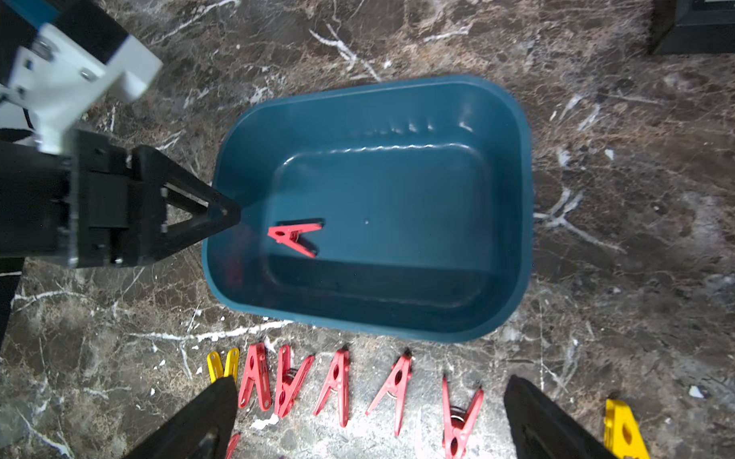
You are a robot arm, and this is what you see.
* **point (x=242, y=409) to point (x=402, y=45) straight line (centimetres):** 38
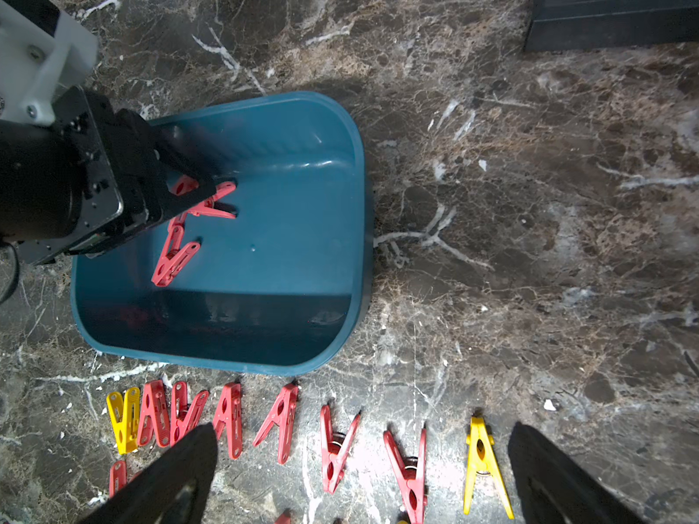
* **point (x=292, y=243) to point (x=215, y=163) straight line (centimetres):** 10
